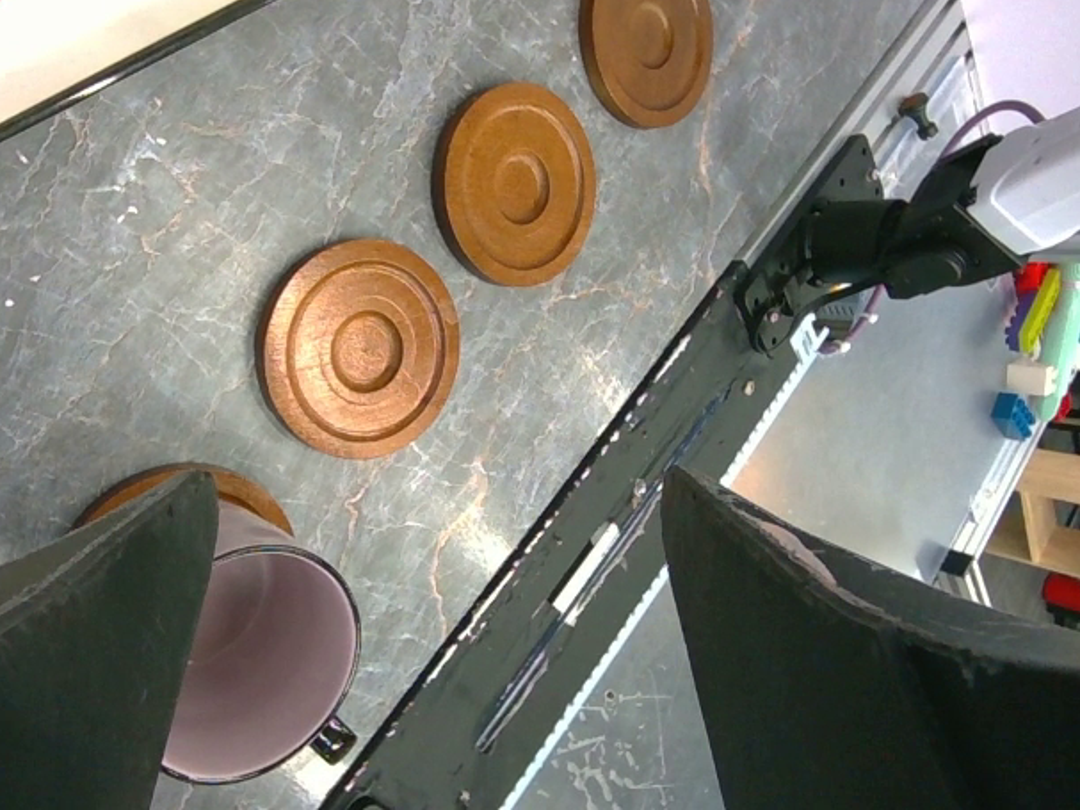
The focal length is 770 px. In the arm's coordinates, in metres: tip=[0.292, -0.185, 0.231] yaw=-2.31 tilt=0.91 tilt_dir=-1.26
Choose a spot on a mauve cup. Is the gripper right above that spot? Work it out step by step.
Mauve cup: at (258, 668)
Going straight down, the gripper lands at: (159, 374)
Offset right in the image ≈ 0.026 m
Offset up in the image ≈ -0.126 m
Image right, in the arm's axes = (cos(yaw), sin(yaw)) = (cos(-2.31), sin(-2.31)) = (-0.674, -0.739)
Image up, in the arm's axes = (-sin(yaw), cos(yaw)) = (0.739, -0.674)
Move = offset right × image right + offset up × image up = 0.026 × (-0.674, -0.739) + (-0.126) × (0.739, -0.674) = (-0.111, 0.066) m
New position = tip + move = (0.292, -0.185) + (-0.111, 0.066) = (0.181, -0.119) m
Length of the move = √((-0.111)² + 0.066²) = 0.129 m
Lined up (within 0.02 m)? 0.129 ≥ 0.02, so no
